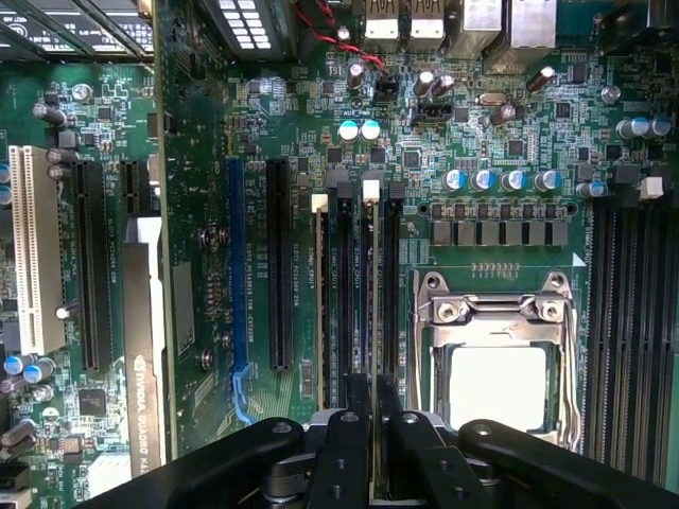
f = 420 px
1. For the point at (197, 85) and the point at (62, 214), whose distance to the camera is larger?
A. the point at (62, 214)
B. the point at (197, 85)
A. the point at (62, 214)
2. I need to know if the processor socket at (497, 361) is closer than 10 centimetres to the camera.
A. No
B. Yes
A. No
3. What's the range from the camera to the green motherboard at (499, 138)?
A. 61.5 centimetres
B. 33.5 centimetres
C. 112.9 centimetres
D. 18.2 centimetres
D. 18.2 centimetres
4. Looking at this photo, what's the depth of the point at (302, 79)?
A. 17.9 centimetres
B. 34.1 centimetres
A. 17.9 centimetres
5. I'd like the distance from the camera to the point at (629, 93).
A. 7.1 centimetres
B. 18.2 centimetres
C. 29.2 centimetres
D. 11.4 centimetres
B. 18.2 centimetres
6. Compute the depth of the point at (411, 373) in camera coordinates.
A. 28.2 centimetres
B. 12.5 centimetres
C. 18.8 centimetres
C. 18.8 centimetres
7. depth of the point at (319, 137)
A. 8.7 centimetres
B. 18.1 centimetres
C. 37.9 centimetres
B. 18.1 centimetres
8. Give me the range from the camera to the point at (117, 457).
A. 36.8 centimetres
B. 18.4 centimetres
B. 18.4 centimetres
